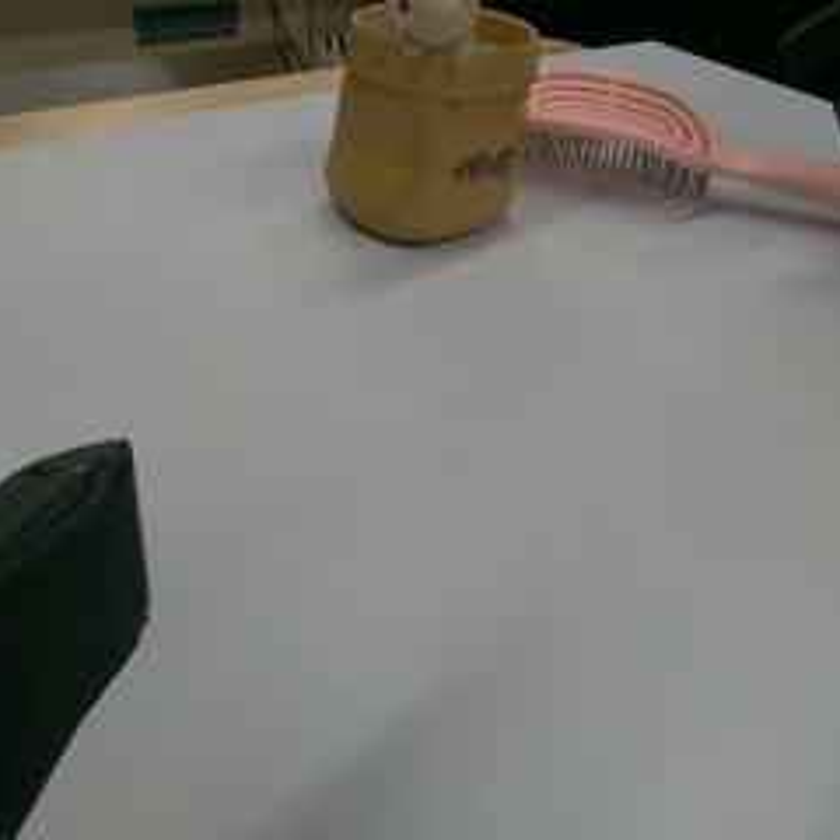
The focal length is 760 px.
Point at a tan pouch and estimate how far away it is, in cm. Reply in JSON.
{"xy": [425, 166], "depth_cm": 29.2}
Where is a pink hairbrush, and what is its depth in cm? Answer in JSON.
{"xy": [610, 127], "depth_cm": 36.1}
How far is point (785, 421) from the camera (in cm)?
24.9
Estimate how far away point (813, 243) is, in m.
0.368
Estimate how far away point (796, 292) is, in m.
0.323
